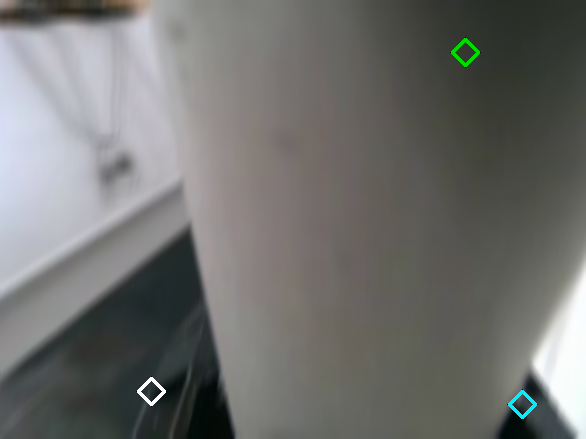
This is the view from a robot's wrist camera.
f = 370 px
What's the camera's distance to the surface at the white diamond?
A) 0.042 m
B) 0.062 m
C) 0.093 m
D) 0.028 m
B)
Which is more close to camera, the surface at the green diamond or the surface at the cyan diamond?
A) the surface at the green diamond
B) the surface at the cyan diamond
A)
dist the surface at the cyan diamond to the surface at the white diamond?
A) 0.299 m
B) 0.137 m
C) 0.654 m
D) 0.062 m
D)
